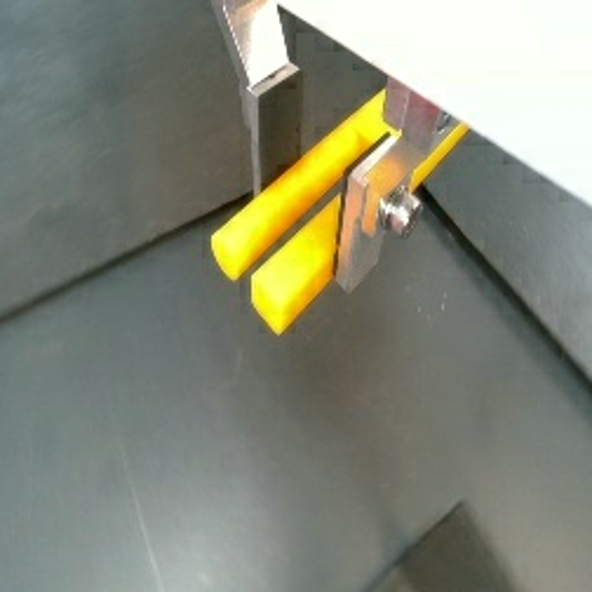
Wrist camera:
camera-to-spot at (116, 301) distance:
24.2 cm
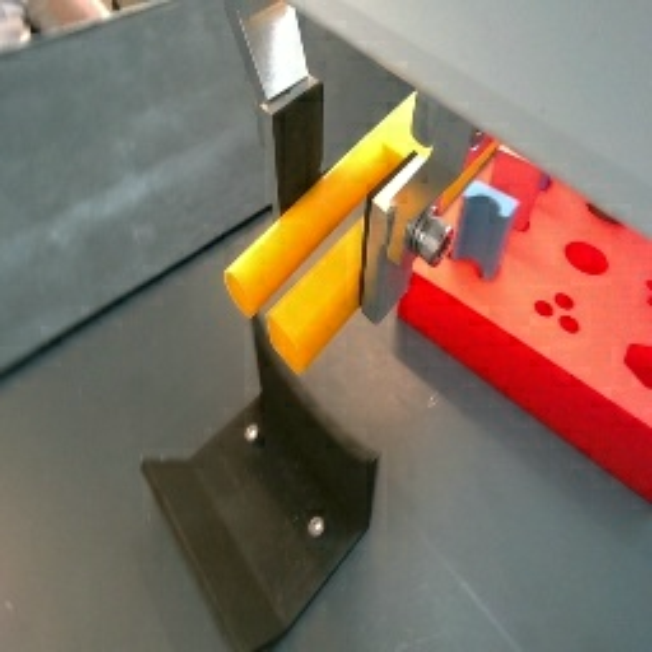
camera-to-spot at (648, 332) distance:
30.7 cm
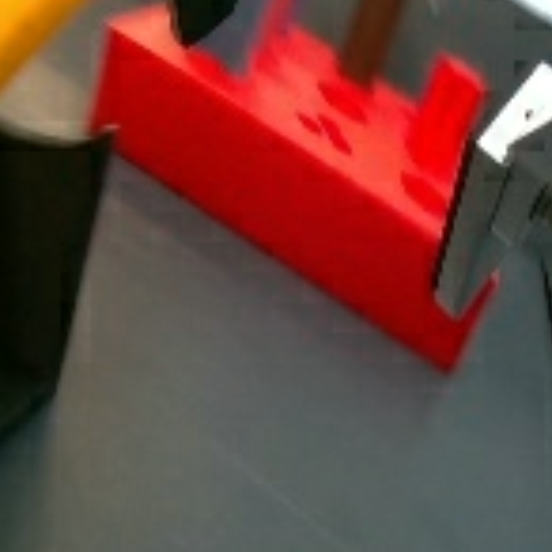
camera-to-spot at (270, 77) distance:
37.2 cm
